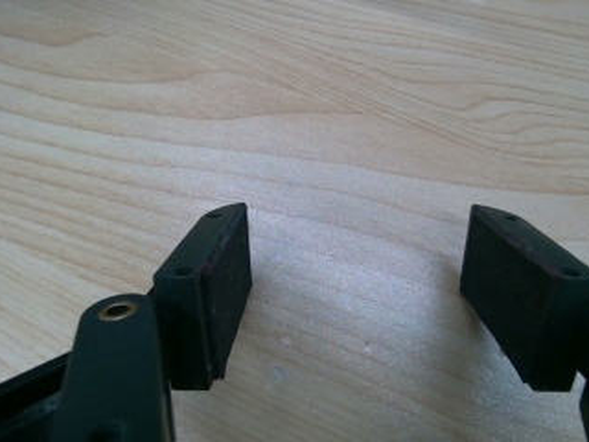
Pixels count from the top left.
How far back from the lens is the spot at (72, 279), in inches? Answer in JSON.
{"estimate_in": 4.5}

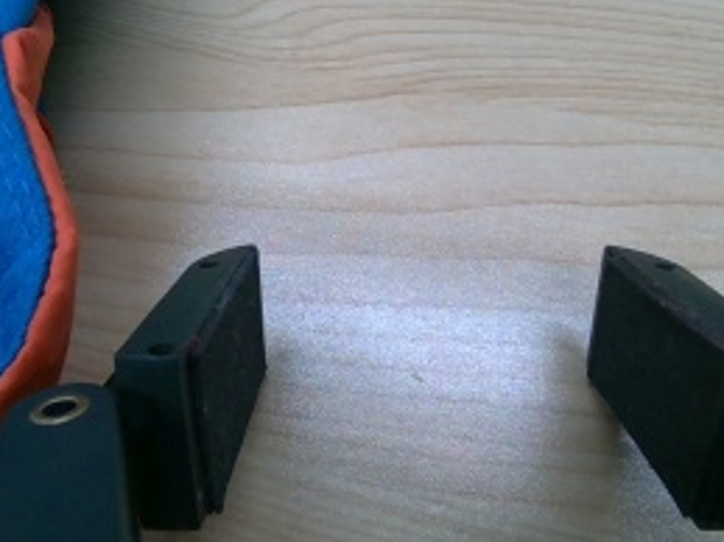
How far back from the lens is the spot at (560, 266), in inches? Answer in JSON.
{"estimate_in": 4.8}

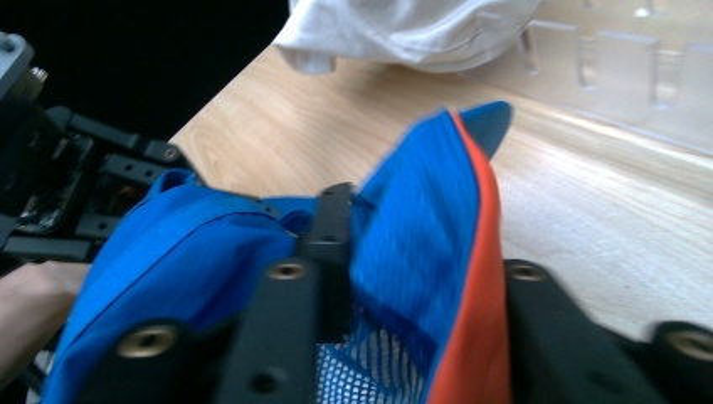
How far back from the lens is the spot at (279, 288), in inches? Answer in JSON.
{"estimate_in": 2.7}

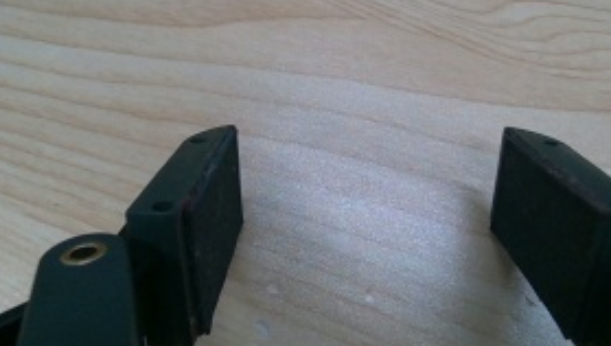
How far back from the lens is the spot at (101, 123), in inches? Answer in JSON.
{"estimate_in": 4.9}

